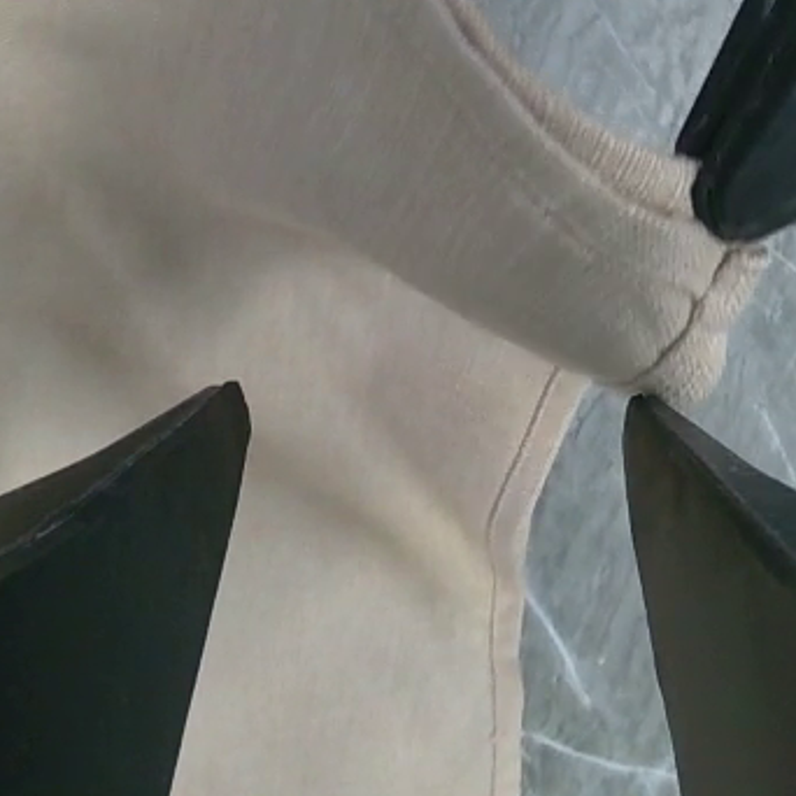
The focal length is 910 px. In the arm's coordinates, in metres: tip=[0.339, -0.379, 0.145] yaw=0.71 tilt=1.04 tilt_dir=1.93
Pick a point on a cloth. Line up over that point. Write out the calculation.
Cloth: at (115, 119)
Where the gripper would land: (224, 389)
Error right in the picture ≈ -0.040 m
Error up in the picture ≈ 0.061 m
Picture right, in the arm's axes = (cos(yaw), sin(yaw)) = (cos(0.71), sin(0.71)) = (0.758, 0.652)
Picture up, in the arm's axes = (-sin(yaw), cos(yaw)) = (-0.652, 0.758)
Move = error right × picture right + error up × picture up = -0.040 × (0.758, 0.652) + 0.061 × (-0.652, 0.758) = (-0.070, 0.020) m
New position = tip + move = (0.339, -0.379) + (-0.070, 0.020) = (0.269, -0.359) m
Length of the move = √((-0.070)² + 0.020²) = 0.073 m
Already lined up (within 0.02 m)? 0.073 ≥ 0.02, so no
